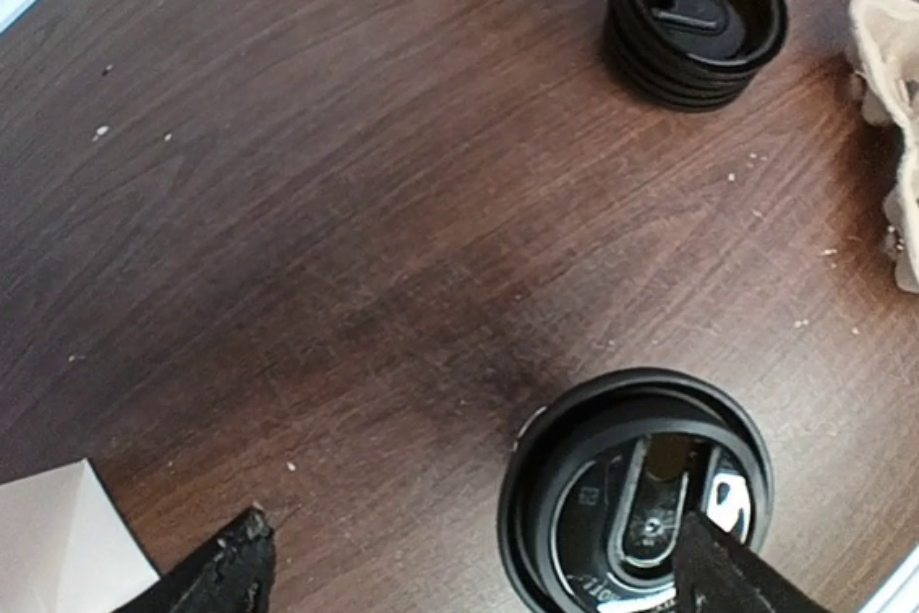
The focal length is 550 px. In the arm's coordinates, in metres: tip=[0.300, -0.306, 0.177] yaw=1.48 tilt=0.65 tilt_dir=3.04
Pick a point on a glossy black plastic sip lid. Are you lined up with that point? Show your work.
Glossy black plastic sip lid: at (644, 446)
Spot straight below the gripper: (474, 449)
Gap right in the image: about 0.046 m
Gap up in the image: about 0.013 m
Image right, in the arm's axes = (cos(yaw), sin(yaw)) = (cos(1.48), sin(1.48)) = (0.091, 0.996)
Image up, in the arm's axes = (-sin(yaw), cos(yaw)) = (-0.996, 0.091)
Move = gap right * image right + gap up * image up = 0.046 * (0.091, 0.996) + 0.013 * (-0.996, 0.091) = (-0.009, 0.047) m
New position = tip + move = (0.300, -0.306) + (-0.009, 0.047) = (0.291, -0.259) m
Length of the move = sqrt((-0.009)^2 + 0.047^2) = 0.048 m
Lined up (within 0.02 m)? 0.048 >= 0.02, so no
